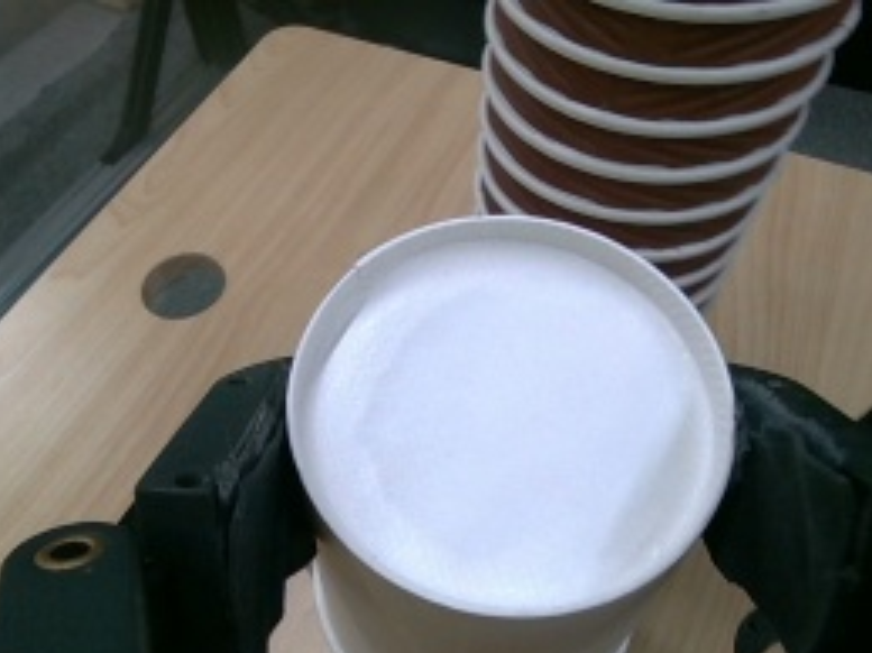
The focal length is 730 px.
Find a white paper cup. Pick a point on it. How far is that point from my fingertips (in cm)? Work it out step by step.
Where the fingertips would meet: at (489, 452), depth ≈ 11.4 cm
White paper cup: at (513, 408), depth ≈ 9.3 cm
Ahead = object depth − fingertip depth = 9.3 − 11.4 = -2.1 cm
Right of the fingertips ≈ 0.1 cm
Down from the fingertips ≈ -0.7 cm
Distance = √(ahead² + right² + down²) = √((-2.1)² + 0.1² + (-0.7)²) = 2.2 cm
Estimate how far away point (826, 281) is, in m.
0.41
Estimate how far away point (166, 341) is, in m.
0.41
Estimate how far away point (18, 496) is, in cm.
35.9
